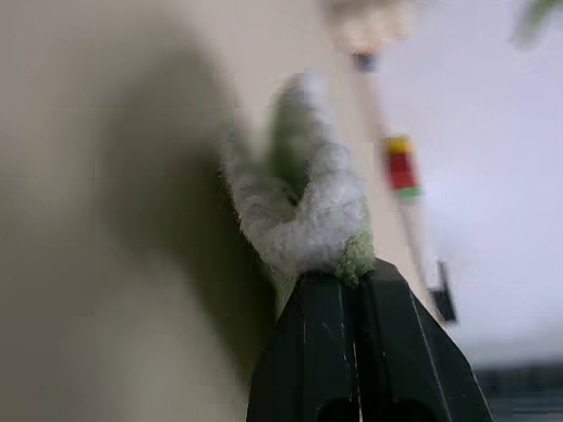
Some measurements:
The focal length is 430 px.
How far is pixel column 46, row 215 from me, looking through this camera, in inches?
around 3.1 in
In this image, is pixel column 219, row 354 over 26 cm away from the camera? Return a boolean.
false
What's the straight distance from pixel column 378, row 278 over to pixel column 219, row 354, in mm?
around 52 mm
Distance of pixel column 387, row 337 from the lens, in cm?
around 6.2 cm
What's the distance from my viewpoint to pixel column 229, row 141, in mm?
around 122 mm
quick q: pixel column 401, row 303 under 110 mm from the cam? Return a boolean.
true
